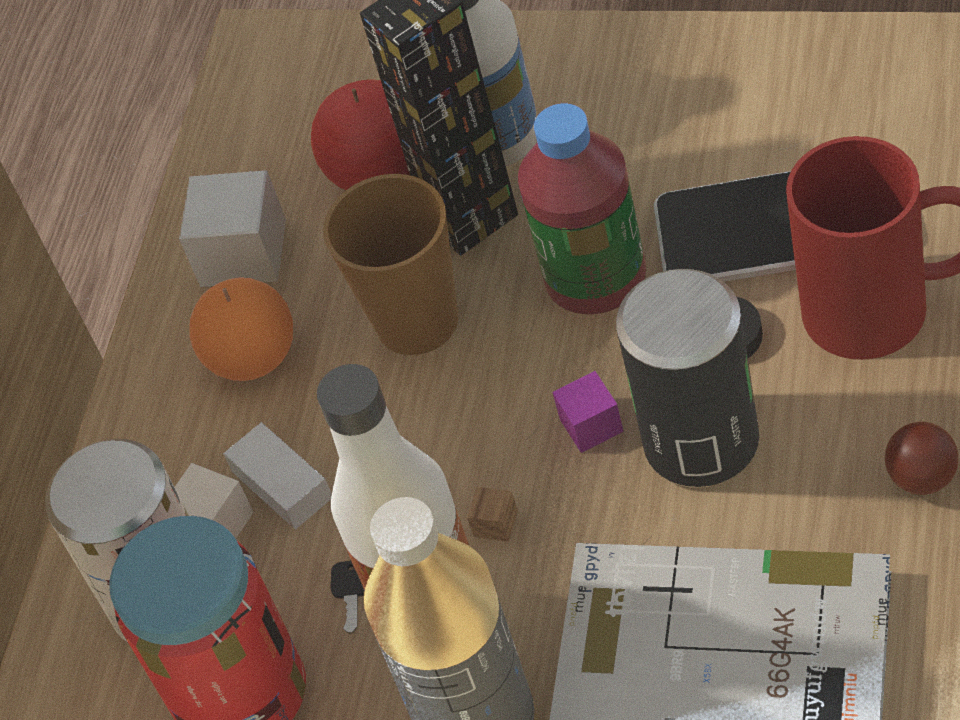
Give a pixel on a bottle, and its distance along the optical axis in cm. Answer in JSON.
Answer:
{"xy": [441, 622], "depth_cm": 113.5}

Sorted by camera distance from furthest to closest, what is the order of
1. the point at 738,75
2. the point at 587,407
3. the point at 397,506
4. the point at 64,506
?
the point at 738,75 → the point at 587,407 → the point at 64,506 → the point at 397,506

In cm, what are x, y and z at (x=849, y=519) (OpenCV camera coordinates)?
(20.3, 8.7, 130.8)

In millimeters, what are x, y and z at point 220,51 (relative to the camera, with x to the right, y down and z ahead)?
(-176, -209, 1615)

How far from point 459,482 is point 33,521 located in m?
0.67

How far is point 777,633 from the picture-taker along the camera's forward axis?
49.34 inches

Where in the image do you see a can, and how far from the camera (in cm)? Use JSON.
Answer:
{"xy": [689, 377], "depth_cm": 124.9}

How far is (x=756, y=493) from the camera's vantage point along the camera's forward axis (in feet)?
4.36

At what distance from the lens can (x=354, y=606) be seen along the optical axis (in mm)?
1329

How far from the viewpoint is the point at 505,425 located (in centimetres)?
138.7

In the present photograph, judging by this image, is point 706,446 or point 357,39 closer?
point 706,446

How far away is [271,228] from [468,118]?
6.23 inches

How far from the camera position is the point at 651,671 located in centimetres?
125.4

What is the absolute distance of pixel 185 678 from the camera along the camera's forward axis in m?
1.22

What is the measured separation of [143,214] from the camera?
96.70 inches

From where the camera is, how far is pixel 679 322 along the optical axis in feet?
4.12

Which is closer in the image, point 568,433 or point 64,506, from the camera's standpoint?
point 64,506

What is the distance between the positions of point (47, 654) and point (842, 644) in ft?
1.47

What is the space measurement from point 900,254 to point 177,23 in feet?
4.79
